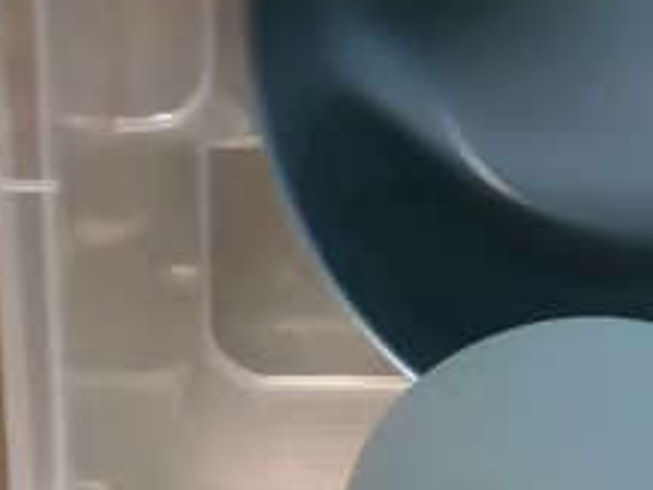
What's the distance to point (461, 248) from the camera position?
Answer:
around 23 cm
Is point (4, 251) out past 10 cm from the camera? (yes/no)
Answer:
yes
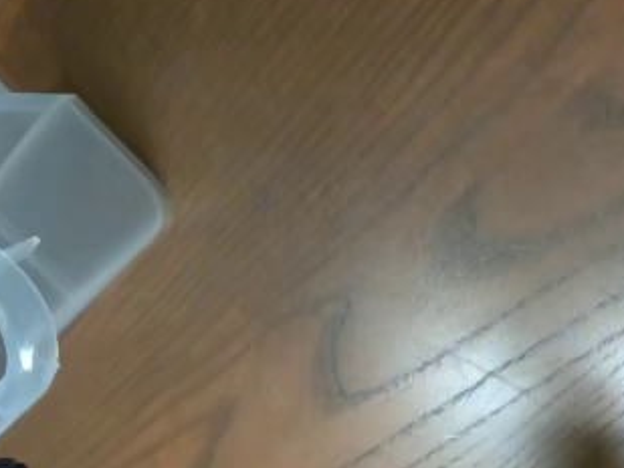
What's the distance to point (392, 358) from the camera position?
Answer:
around 30 cm
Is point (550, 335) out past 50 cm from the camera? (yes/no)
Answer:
no
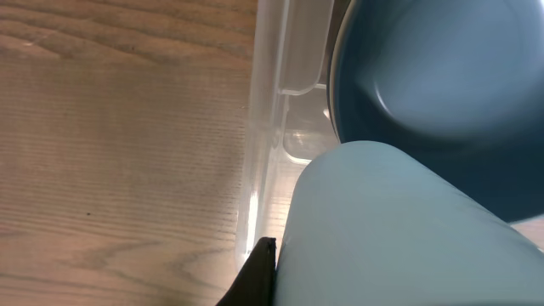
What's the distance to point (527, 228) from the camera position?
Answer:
around 27 cm
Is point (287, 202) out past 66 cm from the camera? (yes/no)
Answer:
no
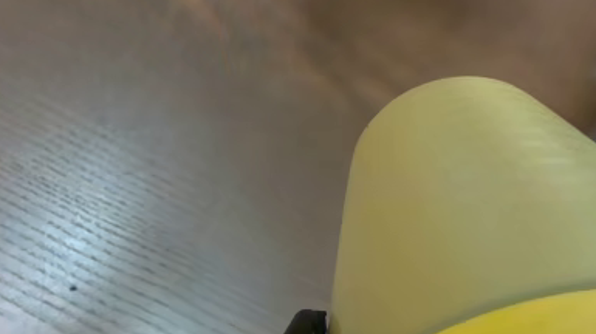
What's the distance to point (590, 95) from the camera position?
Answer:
around 29 cm
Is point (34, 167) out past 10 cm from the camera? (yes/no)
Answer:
yes
